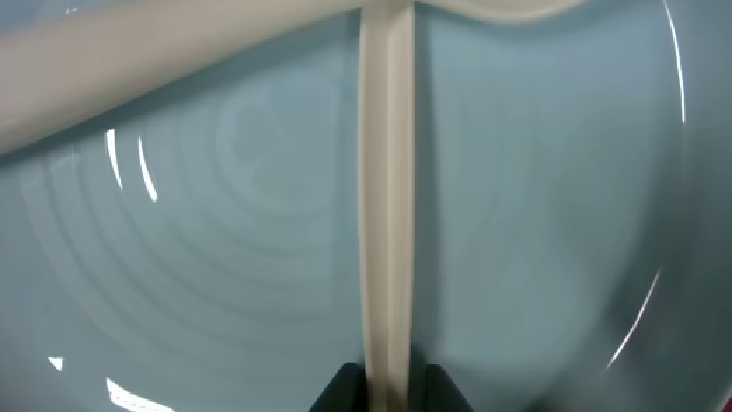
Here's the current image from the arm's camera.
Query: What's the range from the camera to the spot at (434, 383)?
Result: It's 8.0 centimeters away.
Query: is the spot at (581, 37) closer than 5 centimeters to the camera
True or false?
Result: false
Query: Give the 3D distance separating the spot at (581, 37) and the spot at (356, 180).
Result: Just about 6.1 centimeters.
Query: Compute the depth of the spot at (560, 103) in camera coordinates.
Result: Roughly 10.4 centimeters from the viewpoint.
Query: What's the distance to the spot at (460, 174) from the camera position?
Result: Its depth is about 10.6 centimeters.
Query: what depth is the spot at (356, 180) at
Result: 10.7 centimeters, roughly.
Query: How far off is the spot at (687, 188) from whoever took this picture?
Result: It's about 10.1 centimeters away.
